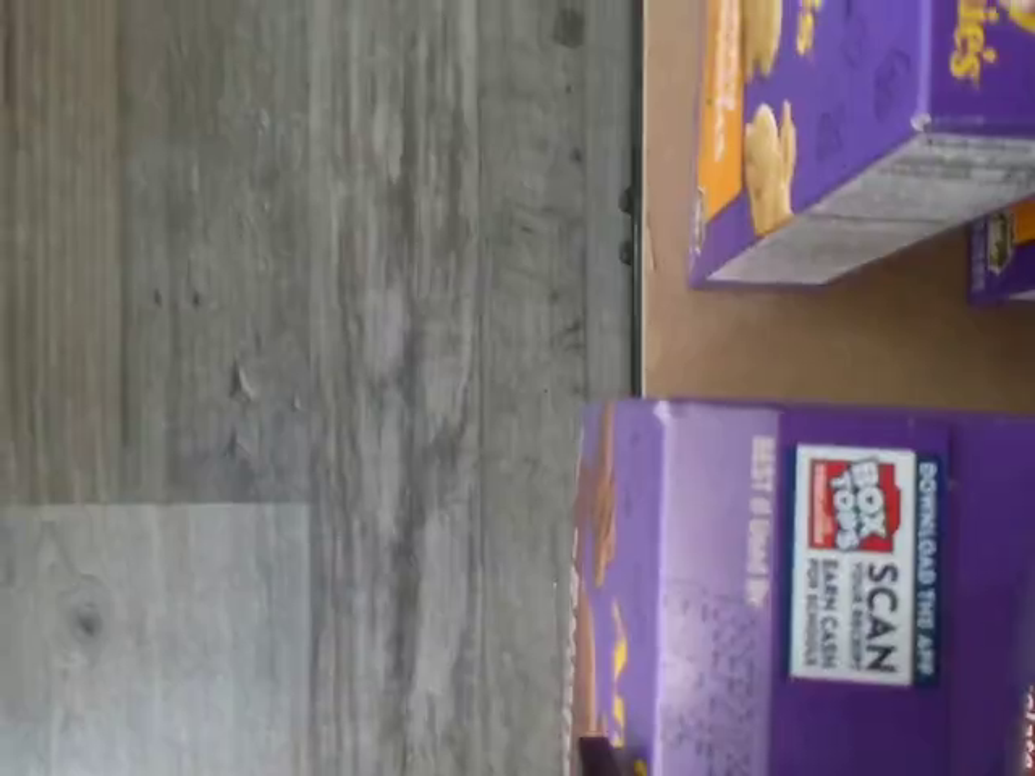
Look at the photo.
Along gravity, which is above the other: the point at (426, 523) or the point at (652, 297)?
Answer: the point at (652, 297)
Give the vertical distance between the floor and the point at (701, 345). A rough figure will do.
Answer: 0.07 m
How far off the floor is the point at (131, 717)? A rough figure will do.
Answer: 0.00 m
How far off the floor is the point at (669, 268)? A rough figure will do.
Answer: 0.07 m
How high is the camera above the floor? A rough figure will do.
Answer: 0.43 m
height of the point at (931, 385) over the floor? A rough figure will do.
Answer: 0.07 m
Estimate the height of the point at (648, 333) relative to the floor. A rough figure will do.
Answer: 0.07 m
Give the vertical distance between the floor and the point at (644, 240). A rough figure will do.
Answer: 0.07 m
